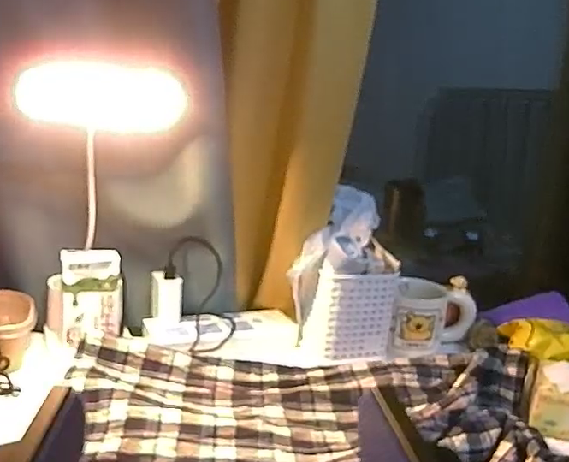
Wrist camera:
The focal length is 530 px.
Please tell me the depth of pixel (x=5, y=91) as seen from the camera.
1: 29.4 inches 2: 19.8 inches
2
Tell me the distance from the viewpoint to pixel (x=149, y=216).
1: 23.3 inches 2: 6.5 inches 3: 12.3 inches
1
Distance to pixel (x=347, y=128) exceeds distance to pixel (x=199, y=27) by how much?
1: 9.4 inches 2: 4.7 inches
2
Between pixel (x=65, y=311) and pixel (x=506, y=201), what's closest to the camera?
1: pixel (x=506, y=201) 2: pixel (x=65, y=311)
2
